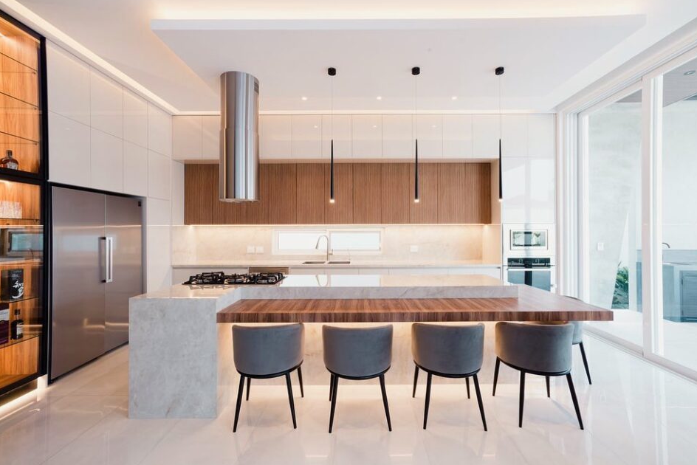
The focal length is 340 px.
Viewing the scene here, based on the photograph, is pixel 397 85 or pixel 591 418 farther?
pixel 397 85

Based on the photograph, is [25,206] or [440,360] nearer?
[440,360]

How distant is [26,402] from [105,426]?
94cm

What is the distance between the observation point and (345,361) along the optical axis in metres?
2.18

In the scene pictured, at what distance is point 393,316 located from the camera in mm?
2350

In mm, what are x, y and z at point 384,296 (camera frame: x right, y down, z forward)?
(295, 531, 2791)

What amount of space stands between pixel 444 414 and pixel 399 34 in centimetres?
288

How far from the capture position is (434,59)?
118 inches

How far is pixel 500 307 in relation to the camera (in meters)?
2.51

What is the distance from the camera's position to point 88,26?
8.77ft

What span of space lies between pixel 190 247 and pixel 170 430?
3.30 meters

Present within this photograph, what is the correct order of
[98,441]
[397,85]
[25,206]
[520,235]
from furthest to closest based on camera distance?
[520,235], [397,85], [25,206], [98,441]

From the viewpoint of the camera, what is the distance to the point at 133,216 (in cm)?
393

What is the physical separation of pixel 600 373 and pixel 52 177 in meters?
5.25

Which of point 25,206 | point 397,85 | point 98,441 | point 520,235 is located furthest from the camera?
point 520,235

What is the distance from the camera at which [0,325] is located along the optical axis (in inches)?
100

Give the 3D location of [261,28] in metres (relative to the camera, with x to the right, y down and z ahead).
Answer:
(-0.66, -1.54, 2.53)

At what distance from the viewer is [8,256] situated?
261cm

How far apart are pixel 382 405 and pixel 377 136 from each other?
3.50 m

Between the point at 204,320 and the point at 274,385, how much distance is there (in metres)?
0.91

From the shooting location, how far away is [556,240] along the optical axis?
471 centimetres

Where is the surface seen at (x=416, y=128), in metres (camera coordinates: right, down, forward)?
(0.97, -1.49, 4.81)

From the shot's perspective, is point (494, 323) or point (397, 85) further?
point (397, 85)
